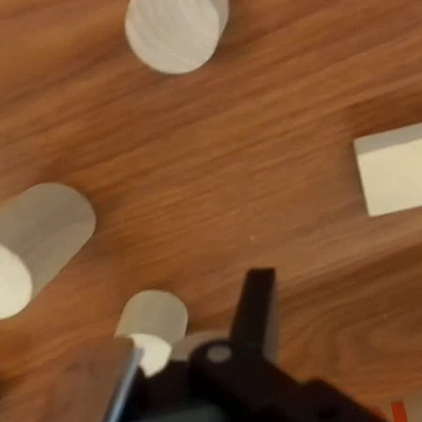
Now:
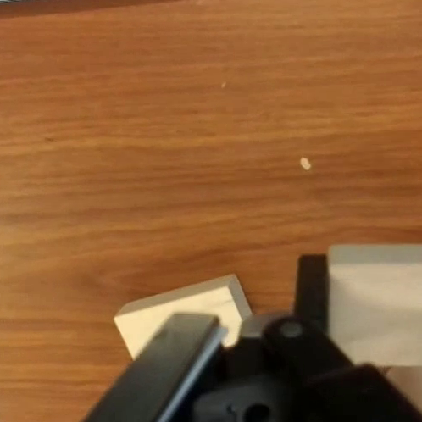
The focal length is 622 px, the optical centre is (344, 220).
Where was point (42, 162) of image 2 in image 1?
out of view
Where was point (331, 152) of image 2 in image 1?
out of view
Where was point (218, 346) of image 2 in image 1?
on the gripper
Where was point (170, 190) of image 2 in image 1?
out of view
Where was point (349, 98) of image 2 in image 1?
out of view
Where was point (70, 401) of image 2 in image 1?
out of view
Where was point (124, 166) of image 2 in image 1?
out of view
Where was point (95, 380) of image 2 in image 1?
out of view
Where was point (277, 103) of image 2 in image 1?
out of view
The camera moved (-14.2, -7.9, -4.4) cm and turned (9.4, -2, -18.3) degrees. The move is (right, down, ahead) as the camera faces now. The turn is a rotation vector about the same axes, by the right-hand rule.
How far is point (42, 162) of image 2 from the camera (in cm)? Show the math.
Match in image 1: out of view, so can't triangulate
Depth ≈ 29.1 cm
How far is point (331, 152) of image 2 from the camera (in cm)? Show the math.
Match in image 1: out of view, so can't triangulate
Depth ≈ 27.1 cm
